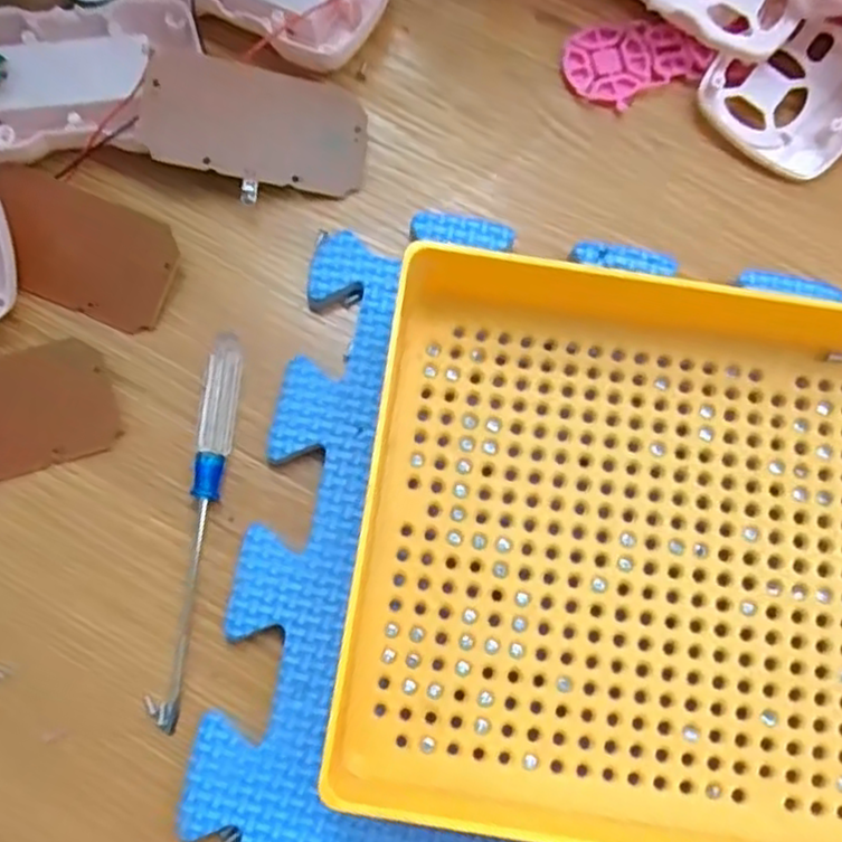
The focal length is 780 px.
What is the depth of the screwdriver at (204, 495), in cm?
24.2
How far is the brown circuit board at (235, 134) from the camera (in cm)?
27.0
